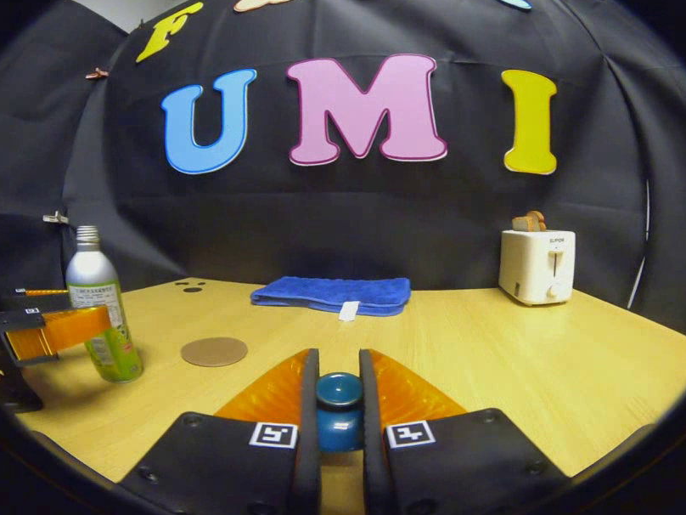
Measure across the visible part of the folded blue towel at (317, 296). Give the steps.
Real span ≈ 37.3 cm
Edges: (250, 295), (409, 298)
Span in the image = √((409 - 250)² + (298 - 295)²) = 159 px
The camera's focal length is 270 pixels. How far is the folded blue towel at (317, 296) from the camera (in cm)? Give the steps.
Distance = focal length · real span / span in the image = 270 · 37.3 / 159 = 63.3 cm
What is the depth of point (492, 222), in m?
0.635
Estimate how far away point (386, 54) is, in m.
0.549
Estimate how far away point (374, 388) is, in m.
0.098
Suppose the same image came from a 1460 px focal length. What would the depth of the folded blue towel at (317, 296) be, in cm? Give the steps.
Distance = focal length · real span / span in the image = 1460 · 37.3 / 159 = 342.5 cm
